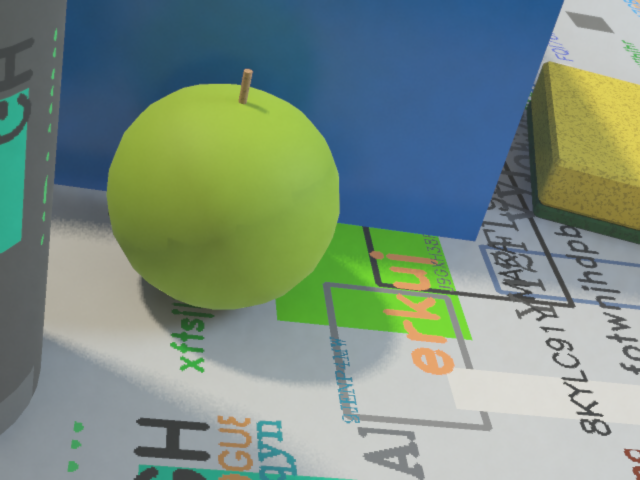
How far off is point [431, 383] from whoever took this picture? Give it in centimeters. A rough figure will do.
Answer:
31 centimetres.
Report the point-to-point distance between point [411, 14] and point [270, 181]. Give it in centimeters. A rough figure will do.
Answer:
9 centimetres.
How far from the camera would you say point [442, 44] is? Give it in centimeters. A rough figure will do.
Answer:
33 centimetres.
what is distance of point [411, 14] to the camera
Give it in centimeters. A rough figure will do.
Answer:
32 centimetres.
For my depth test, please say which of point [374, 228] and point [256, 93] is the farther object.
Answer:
Point [374, 228].
